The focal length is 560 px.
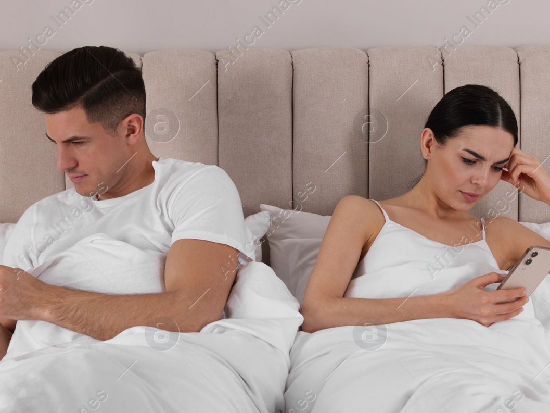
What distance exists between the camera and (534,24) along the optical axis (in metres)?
1.78

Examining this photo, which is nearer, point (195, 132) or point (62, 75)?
point (62, 75)

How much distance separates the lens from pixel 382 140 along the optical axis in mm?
1641

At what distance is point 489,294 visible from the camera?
120cm

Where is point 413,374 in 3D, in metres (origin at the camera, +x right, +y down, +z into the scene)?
(0.23, 0.28, 0.94)

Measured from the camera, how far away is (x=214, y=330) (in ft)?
3.61

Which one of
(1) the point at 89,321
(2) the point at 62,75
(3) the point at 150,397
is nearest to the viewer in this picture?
(3) the point at 150,397

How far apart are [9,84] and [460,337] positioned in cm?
136

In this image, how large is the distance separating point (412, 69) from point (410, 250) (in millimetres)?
588

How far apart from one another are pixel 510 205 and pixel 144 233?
106 centimetres

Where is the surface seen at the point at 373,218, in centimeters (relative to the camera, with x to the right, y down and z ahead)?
(24, 3, 139)

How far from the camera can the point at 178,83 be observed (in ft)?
5.32

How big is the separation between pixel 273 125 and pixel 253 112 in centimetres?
7

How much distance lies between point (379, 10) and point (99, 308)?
4.07 feet

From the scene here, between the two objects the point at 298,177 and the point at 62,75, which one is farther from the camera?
the point at 298,177

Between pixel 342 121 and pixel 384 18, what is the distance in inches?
15.4

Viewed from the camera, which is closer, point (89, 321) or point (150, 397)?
point (150, 397)

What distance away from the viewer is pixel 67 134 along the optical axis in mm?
1279

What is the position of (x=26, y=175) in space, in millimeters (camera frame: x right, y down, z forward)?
(-701, -88, 1587)

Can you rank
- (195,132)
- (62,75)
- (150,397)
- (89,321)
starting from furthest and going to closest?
1. (195,132)
2. (62,75)
3. (89,321)
4. (150,397)

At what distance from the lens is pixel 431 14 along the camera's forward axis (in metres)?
1.77

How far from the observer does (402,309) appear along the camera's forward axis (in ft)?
4.06

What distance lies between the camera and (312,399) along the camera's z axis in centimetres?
106
